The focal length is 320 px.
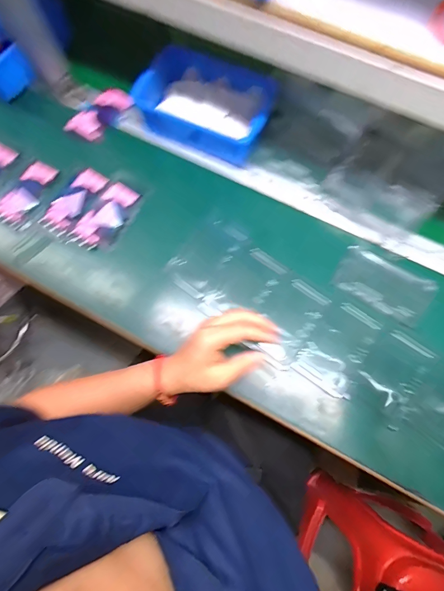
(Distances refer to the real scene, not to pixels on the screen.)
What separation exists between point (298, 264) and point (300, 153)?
174mm

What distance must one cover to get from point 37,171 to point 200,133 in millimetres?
277

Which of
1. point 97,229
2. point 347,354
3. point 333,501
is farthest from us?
point 333,501

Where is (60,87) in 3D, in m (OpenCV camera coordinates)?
(-0.275, -0.354, 0.546)

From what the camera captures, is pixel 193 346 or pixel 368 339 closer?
pixel 193 346

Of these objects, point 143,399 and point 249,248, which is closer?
point 143,399

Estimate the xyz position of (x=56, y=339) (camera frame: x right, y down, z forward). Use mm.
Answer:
(-607, 161, 1177)

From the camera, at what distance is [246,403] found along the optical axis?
0.427 m

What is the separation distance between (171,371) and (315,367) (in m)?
0.199

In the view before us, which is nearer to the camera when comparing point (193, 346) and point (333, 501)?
point (193, 346)

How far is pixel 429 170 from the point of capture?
0.475 metres

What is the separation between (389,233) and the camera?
47.7 centimetres

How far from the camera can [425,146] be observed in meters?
0.470

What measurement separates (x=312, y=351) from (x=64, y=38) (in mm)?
647

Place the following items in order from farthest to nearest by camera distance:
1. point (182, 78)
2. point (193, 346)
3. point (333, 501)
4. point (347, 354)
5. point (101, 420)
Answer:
point (333, 501) > point (182, 78) > point (347, 354) > point (193, 346) > point (101, 420)

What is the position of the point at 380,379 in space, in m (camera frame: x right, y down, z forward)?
(0.215, 0.114, 0.434)

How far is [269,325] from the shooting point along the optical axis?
1.209 ft

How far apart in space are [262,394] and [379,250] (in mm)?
277

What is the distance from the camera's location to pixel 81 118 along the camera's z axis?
56.6 centimetres

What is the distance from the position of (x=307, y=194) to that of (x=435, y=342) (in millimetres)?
285

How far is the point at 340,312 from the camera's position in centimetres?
45.5

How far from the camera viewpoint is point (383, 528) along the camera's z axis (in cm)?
75.1

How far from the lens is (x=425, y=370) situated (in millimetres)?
434
